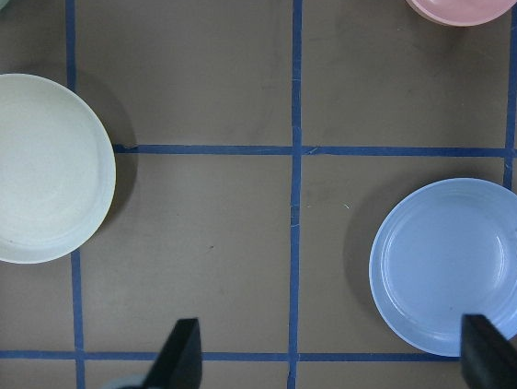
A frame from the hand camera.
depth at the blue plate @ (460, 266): 19 inches
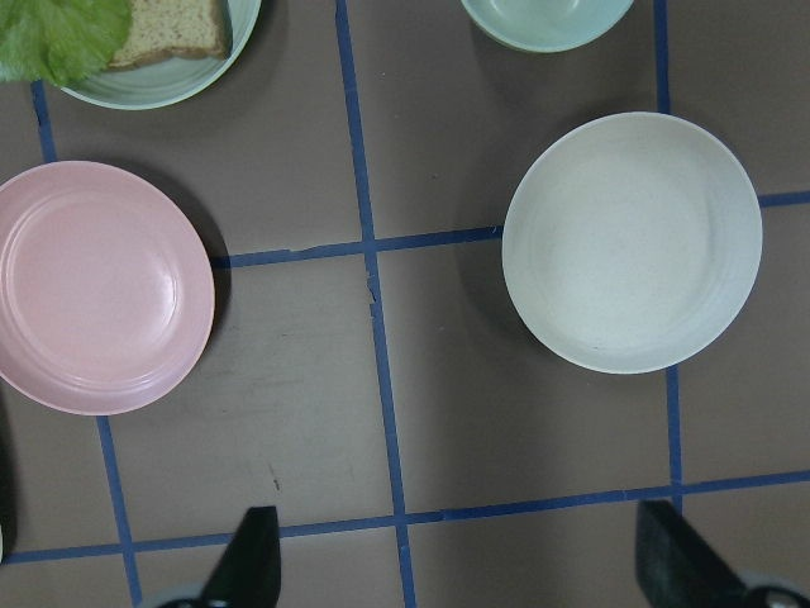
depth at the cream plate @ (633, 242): 19 inches
